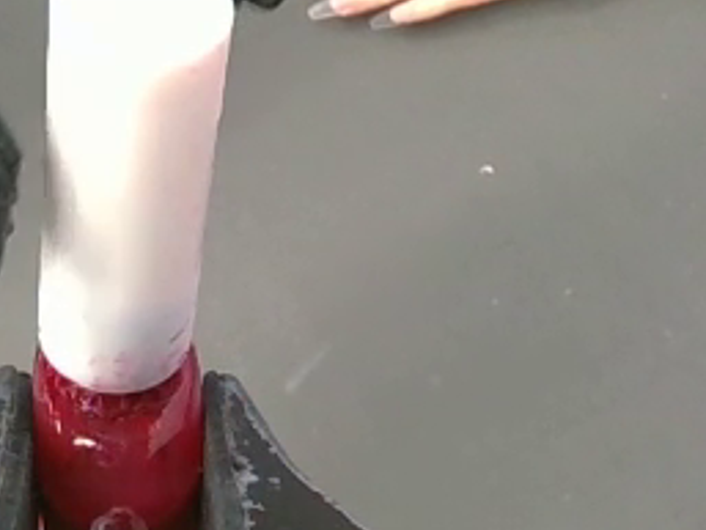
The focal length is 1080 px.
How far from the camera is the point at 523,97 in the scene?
0.486 meters

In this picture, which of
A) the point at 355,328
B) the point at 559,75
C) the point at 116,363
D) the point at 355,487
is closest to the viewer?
the point at 116,363

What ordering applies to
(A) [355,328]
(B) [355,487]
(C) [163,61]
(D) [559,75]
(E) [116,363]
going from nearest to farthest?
(C) [163,61] < (E) [116,363] < (B) [355,487] < (A) [355,328] < (D) [559,75]

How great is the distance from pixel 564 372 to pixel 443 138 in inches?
4.53

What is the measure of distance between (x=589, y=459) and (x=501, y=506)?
3.7cm

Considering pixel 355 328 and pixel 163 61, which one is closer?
pixel 163 61

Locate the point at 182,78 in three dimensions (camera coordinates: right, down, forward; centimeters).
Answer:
(-1.3, -1.4, 8.2)

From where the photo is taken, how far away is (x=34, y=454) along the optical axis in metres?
0.115

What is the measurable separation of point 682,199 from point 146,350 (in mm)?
385

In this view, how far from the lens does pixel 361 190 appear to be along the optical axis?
18.68 inches

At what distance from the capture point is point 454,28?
1.656 feet

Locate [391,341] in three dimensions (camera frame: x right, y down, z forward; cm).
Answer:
(1.4, 3.1, 44.4)

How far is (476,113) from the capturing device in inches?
19.09

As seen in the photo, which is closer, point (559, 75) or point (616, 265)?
point (616, 265)

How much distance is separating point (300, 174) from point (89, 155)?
15.53 inches

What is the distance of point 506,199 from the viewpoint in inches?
18.36

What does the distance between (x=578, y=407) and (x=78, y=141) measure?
361mm

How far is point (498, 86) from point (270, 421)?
17.9 cm

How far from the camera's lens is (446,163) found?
476 millimetres

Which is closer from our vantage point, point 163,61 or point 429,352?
point 163,61

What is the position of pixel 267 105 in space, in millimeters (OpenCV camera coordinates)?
(-40, -74, 498)

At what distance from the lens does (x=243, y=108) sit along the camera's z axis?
0.498m

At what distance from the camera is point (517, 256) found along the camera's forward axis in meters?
0.455
